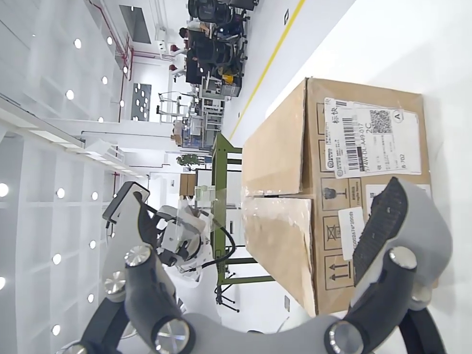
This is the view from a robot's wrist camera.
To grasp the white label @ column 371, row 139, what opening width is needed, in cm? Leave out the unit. 7.7
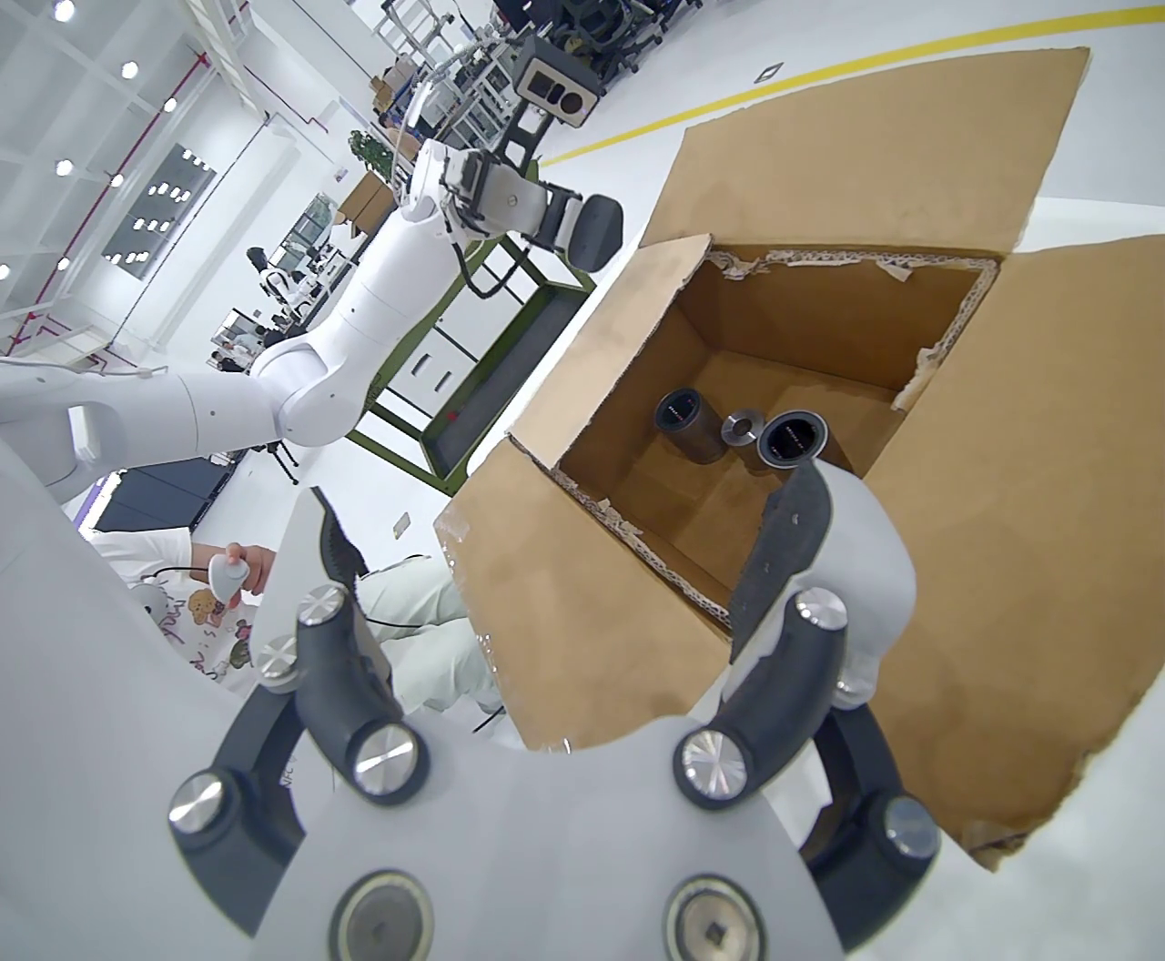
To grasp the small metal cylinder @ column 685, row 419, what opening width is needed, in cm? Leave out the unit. 5.1
